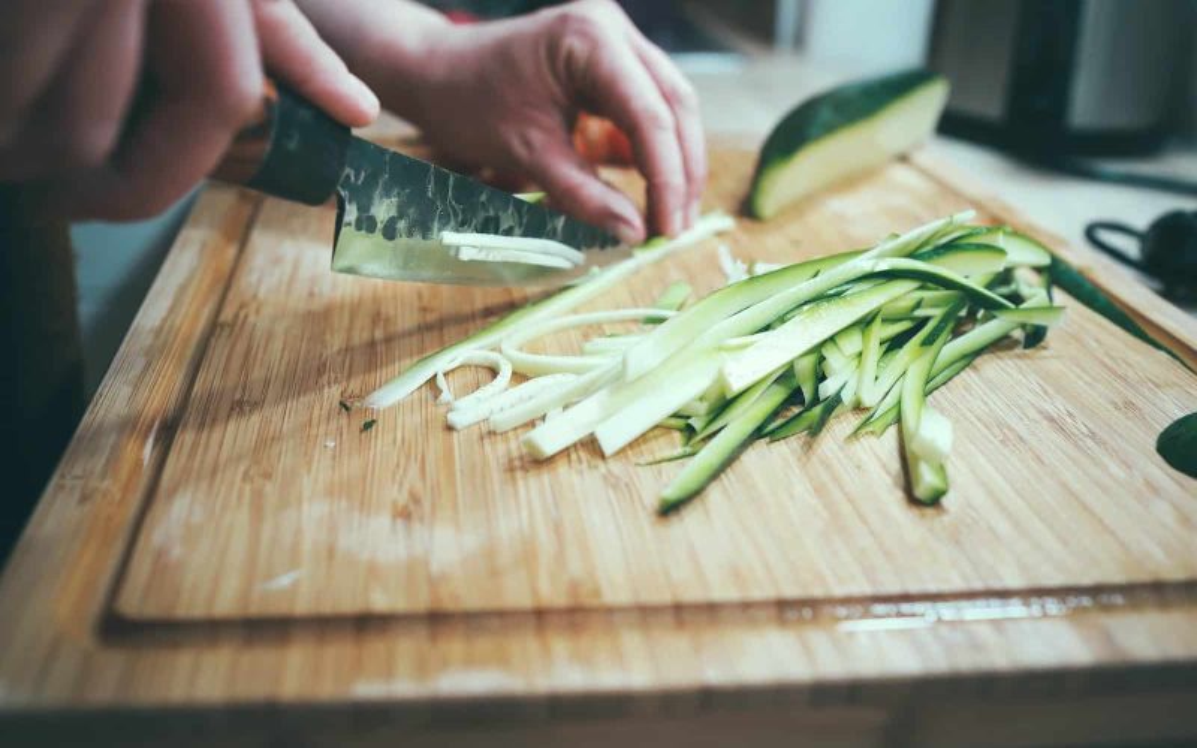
1. I'm curious how wide the cut zucchini half is. Use a full sentence.
The real width of the cut zucchini half is roughly 1.6 inches.
2. Where along the depth axis is the pile of vegetable strips, counting from the camera? Use a full sentence.
From where the picture was taken, the pile of vegetable strips is about 21.0 inches away.
3. I'm about to grab the knife. How wide is it? Tell me briefly.
The real width of the knife is roughly 1.7 inches.
4. how long is the pile of vegetable strips actually, not in the image
Use a full sentence.
Measured end to end, the pile of vegetable strips is approximately 9.7 inches.
5. What is the distance between the camera and the cut zucchini half? Use a full sentence.
Looking through the camera, the cut zucchini half is about 28.2 inches away.
